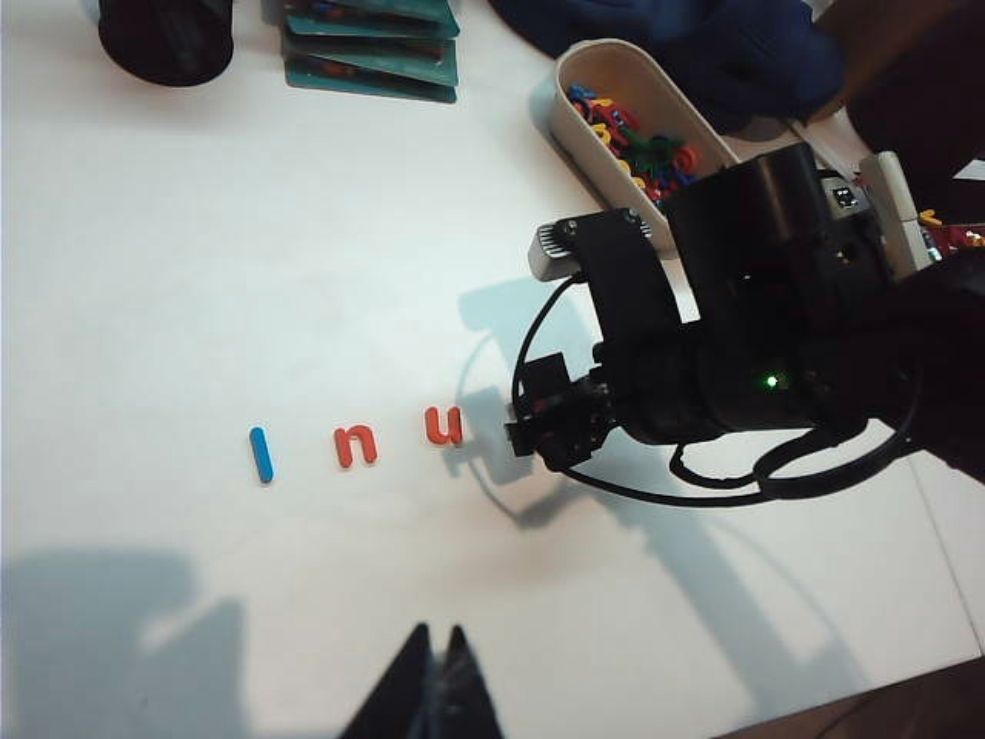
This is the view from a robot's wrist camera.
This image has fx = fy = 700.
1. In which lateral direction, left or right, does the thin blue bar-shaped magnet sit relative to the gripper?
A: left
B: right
A
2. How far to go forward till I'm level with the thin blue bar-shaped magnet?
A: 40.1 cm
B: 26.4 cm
B
